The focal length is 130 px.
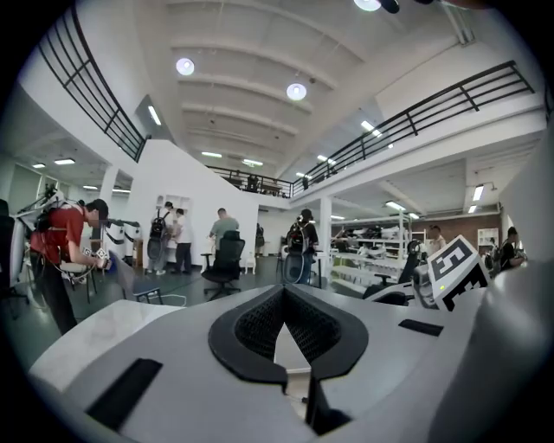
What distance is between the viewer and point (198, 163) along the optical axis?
3.135m

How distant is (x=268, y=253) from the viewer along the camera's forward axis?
18.763 ft

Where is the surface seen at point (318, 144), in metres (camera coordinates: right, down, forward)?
(1.849, -3.791, 5.862)

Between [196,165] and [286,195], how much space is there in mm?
3951

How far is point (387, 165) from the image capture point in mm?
1954

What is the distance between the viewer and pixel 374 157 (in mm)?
2108

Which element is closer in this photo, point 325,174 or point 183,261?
point 183,261

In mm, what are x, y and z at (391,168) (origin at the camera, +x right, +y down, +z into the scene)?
(2029, -968, 1884)

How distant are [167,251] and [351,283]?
475.9 centimetres

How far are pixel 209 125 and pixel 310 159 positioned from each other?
5.529m

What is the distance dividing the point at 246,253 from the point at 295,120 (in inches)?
224.79

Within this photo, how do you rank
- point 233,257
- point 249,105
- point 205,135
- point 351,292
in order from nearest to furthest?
point 233,257, point 351,292, point 249,105, point 205,135

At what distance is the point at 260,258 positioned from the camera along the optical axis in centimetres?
522.5

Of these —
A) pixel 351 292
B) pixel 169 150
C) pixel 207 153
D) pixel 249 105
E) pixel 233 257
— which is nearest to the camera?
pixel 233 257

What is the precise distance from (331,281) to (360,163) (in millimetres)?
2894

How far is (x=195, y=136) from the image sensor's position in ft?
17.468

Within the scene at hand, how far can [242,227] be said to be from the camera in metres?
3.529

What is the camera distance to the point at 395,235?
75.24 inches

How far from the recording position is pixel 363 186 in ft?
8.616

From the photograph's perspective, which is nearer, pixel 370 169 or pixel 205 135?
pixel 370 169

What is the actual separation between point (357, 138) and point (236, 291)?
169.60 inches

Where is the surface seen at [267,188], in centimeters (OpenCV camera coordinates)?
(-61.0, -144.9, 566.1)
